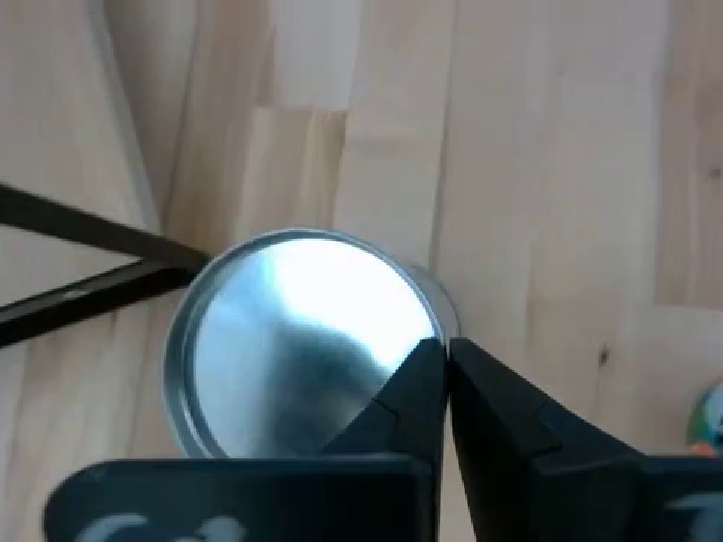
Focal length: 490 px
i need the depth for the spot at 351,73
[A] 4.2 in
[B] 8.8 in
B
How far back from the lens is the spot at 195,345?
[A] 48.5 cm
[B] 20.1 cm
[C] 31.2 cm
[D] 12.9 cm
D
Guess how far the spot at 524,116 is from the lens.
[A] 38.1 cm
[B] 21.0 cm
B
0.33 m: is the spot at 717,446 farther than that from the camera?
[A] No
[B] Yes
A
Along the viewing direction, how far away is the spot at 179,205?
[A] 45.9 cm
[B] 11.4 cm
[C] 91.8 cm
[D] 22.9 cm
D
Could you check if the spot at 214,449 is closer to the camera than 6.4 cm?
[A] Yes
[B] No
B
